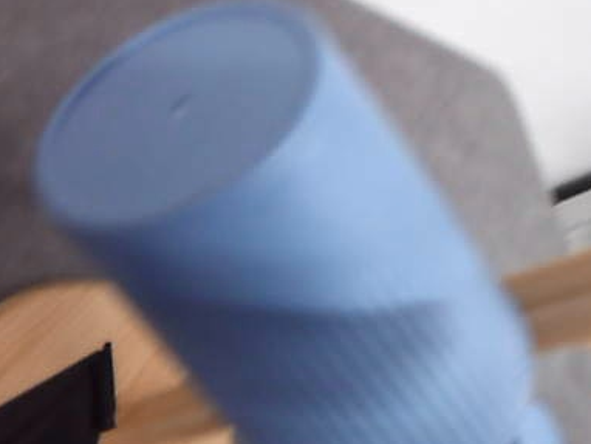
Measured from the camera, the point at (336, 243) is 13 centimetres away.
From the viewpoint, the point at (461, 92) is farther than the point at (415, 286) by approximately 67 centimetres.
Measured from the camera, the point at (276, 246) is 13 centimetres away.
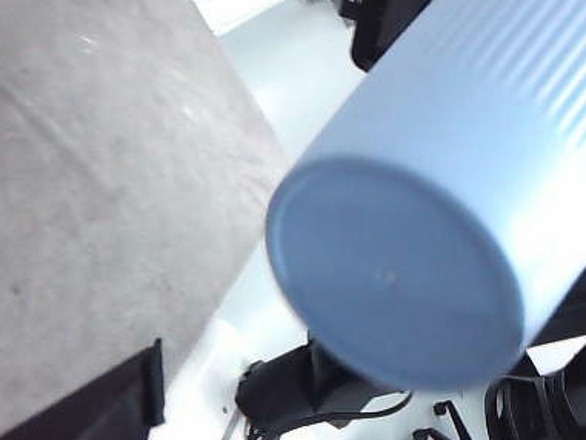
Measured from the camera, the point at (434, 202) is 12 centimetres away.
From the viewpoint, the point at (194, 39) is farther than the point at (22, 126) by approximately 33 centimetres.
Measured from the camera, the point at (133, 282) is 56 centimetres away.
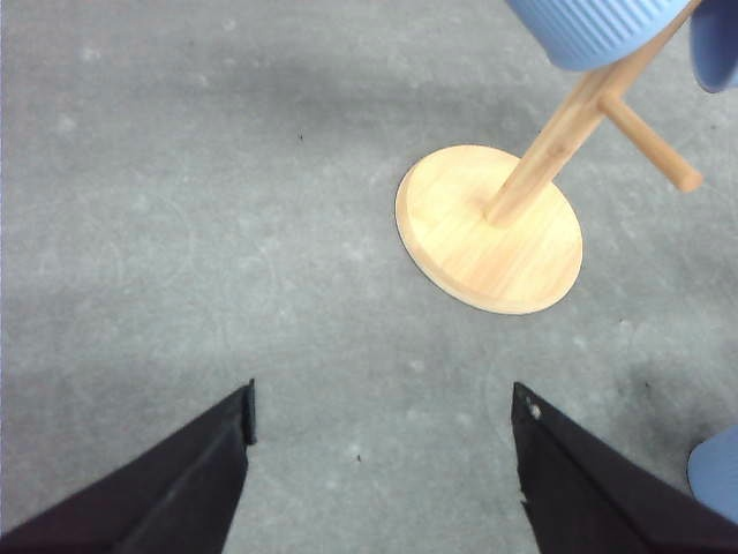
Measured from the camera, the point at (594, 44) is 23 centimetres away.
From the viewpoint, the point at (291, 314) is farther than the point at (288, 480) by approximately 5 centimetres.
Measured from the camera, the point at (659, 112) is 56 centimetres away.
